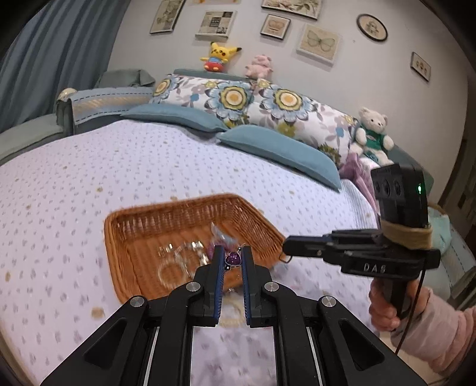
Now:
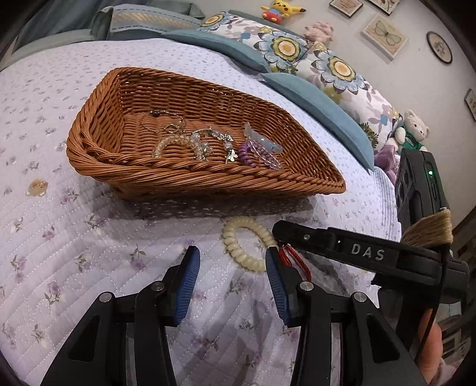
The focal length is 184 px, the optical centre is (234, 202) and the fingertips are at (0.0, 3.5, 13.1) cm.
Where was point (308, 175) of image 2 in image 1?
[264, 247]
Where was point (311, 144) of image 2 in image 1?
[261, 222]
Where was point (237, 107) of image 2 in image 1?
[199, 210]
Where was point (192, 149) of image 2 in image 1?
[179, 266]
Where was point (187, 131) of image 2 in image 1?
[171, 251]
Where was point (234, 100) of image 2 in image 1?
[195, 206]
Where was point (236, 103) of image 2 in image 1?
[197, 207]
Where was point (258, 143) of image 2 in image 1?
[220, 239]
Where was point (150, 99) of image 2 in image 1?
[138, 230]
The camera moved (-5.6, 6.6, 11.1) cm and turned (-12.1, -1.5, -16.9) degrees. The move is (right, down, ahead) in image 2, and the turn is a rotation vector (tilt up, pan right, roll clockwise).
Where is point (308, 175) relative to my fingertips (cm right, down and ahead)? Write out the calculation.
Match in image 1: (264, 247)
Lens distortion: too large to triangulate
Depth by eye ≈ 25.1 cm
Right of the camera ≈ 10.9 cm
Down from the camera ≈ -4.1 cm
Offset = (right, down, depth) - fingertips = (10.9, -4.1, 25.1) - (0.0, 3.5, 13.1) = (10.9, -7.6, 12.0) cm
Would the fingertips close on that exact spot? no
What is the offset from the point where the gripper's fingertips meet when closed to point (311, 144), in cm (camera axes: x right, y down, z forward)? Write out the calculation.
Match in image 1: (261, 222)
Lens distortion: too large to triangulate
Depth by eye ≈ 25.4 cm
Right of the camera ≈ 11.8 cm
Down from the camera ≈ -8.9 cm
Offset = (right, down, depth) - fingertips = (11.8, -8.9, 25.4) - (0.0, 3.5, 13.1) = (11.8, -12.4, 12.3) cm
Would the fingertips close on that exact spot? no
